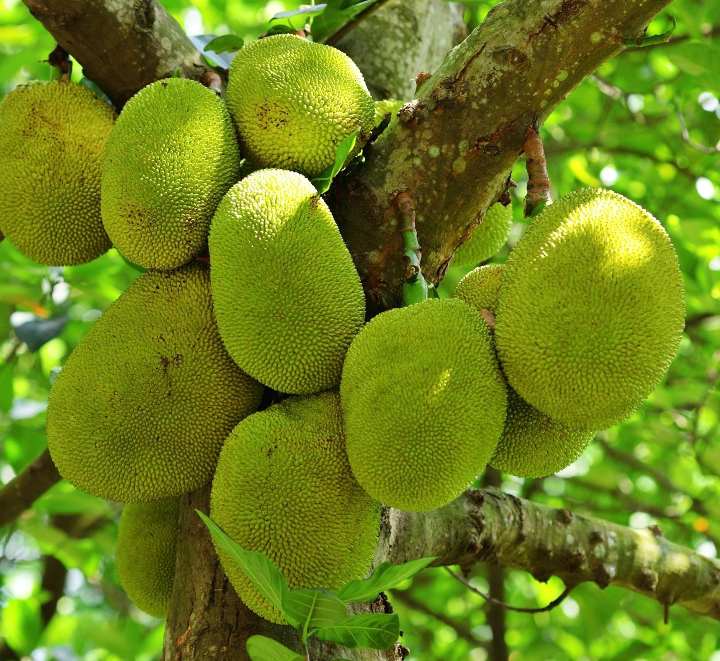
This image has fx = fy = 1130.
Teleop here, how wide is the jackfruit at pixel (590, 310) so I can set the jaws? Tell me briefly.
Somewhere near 0.8 ft.
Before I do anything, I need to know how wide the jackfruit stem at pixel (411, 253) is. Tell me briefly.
0.1 ft
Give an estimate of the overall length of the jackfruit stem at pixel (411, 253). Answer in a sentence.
It comes to about 0.5 ft.
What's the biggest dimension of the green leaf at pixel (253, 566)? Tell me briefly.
Around 0.6 ft, longest side.
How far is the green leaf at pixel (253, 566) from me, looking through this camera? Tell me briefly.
Around 4.5 ft.
